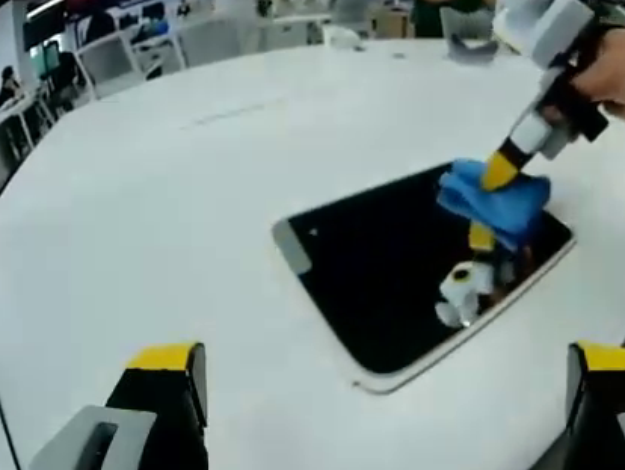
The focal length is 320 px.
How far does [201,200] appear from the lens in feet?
1.047

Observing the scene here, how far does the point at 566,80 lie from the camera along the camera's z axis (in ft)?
0.483

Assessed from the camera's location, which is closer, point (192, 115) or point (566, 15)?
point (566, 15)

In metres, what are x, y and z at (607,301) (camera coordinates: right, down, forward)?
(0.220, 0.060, 0.164)

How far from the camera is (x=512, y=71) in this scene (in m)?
0.725

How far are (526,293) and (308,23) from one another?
3.106 m

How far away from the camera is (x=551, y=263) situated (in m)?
0.200

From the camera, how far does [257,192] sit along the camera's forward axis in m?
0.320

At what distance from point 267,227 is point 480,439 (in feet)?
0.737

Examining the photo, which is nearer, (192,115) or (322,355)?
(322,355)

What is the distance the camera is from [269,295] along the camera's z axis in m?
0.221

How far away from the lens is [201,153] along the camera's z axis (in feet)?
1.332

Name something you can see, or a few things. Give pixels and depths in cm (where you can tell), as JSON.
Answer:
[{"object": "white table", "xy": [165, 198], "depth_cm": 33.0}, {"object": "dark mirror", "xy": [400, 272]}, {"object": "blue cloth", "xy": [497, 198], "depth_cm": 24.1}]

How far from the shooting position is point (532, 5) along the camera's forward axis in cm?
13.8

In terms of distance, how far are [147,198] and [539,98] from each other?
1.287 feet

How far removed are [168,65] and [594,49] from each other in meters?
2.670

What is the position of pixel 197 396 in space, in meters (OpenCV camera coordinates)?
(-0.040, 0.052, 0.091)

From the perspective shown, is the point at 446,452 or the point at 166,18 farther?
the point at 166,18
